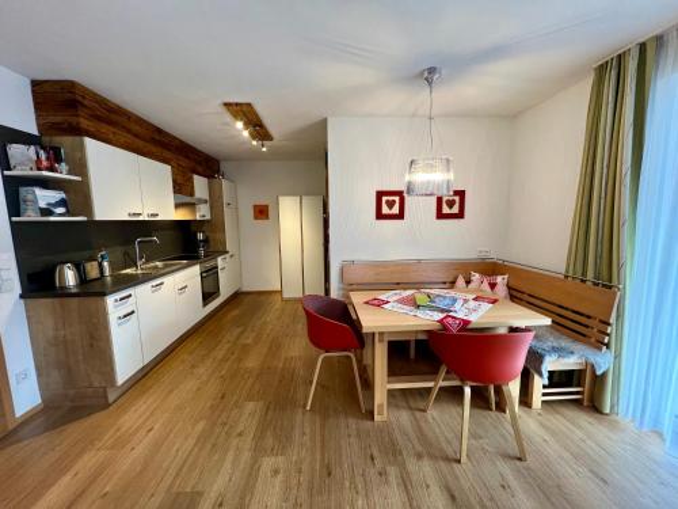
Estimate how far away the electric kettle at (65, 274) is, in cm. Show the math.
Edges: (54, 276), (79, 276)
Actual size ≈ 20.1 cm
Size in the image = 79 − 54 = 25 px
Focal length ≈ 280 px
Depth = focal length × actual size / size in the image = 280 × 20.1 / 25 = 225.1 cm
